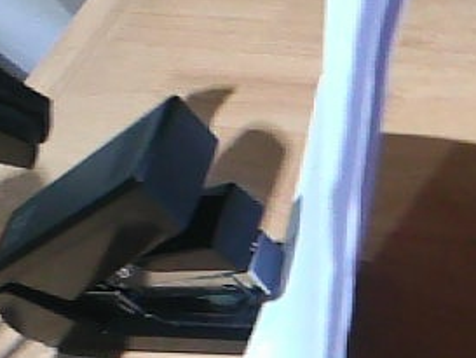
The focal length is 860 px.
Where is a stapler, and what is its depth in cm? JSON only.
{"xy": [122, 257], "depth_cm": 25.4}
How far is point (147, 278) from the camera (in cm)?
28.9
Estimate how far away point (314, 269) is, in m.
0.12
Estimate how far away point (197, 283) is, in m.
0.28
